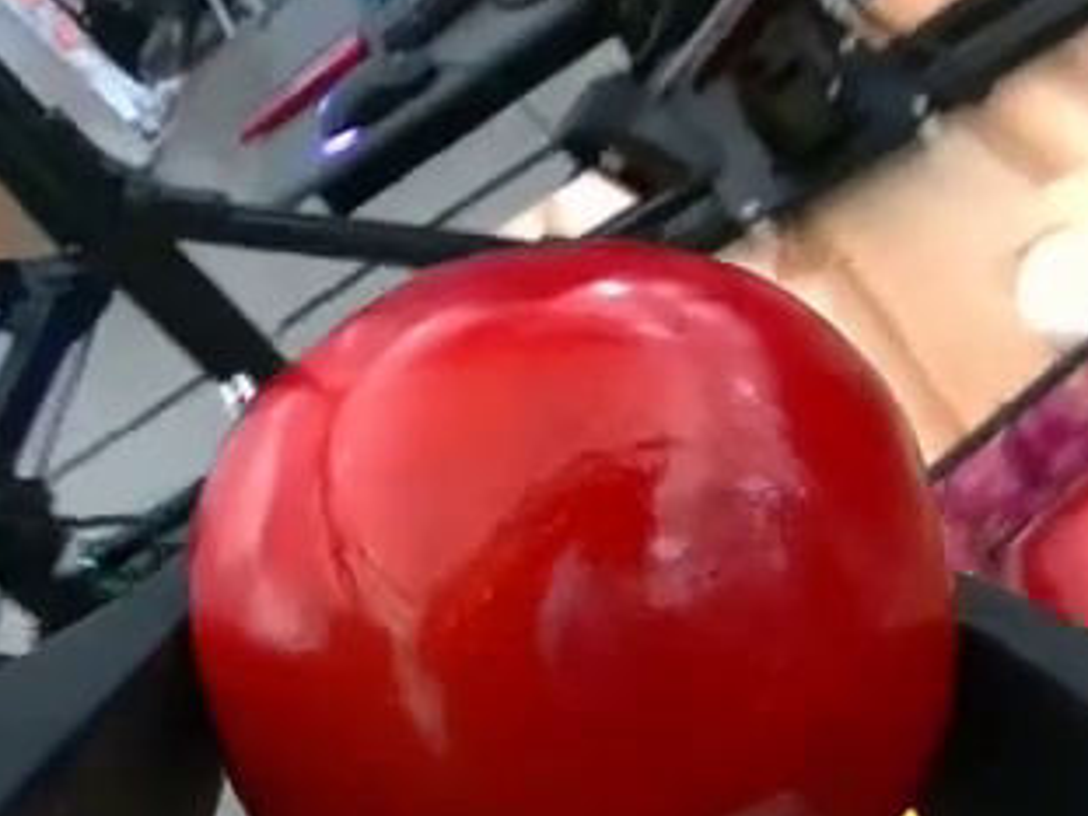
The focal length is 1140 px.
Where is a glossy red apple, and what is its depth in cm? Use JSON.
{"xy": [575, 579], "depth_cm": 7.3}
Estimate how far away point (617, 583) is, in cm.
7.3
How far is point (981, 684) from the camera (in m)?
0.085
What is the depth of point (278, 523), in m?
0.079
